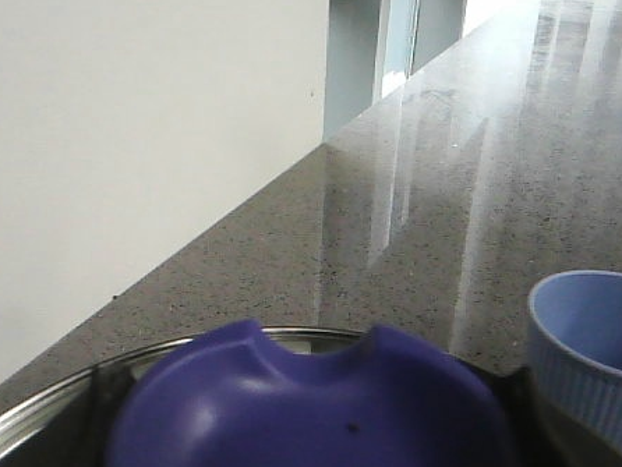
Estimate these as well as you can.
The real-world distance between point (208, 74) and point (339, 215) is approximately 17.3 cm.
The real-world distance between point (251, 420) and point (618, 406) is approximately 23.0 cm.
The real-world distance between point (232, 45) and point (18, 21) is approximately 21.3 cm.
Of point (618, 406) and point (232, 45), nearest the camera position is point (618, 406).
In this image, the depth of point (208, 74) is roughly 52.0 cm.
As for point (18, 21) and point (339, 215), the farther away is point (339, 215).
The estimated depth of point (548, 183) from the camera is 69.6 cm.
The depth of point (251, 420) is 10.2 cm.
